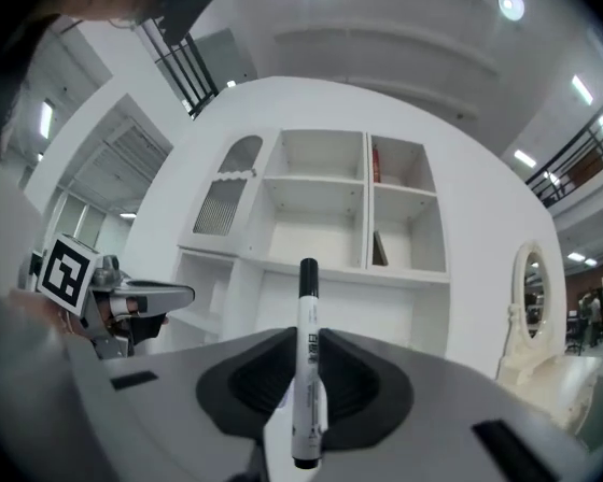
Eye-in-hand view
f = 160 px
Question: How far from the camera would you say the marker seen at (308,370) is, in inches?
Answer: Estimated at 3.5 inches.

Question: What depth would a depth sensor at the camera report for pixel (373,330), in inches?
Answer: It's about 22.9 inches away.

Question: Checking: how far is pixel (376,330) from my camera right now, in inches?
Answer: Roughly 22.8 inches from the viewpoint.

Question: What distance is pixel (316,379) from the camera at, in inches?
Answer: Maybe 3.4 inches.

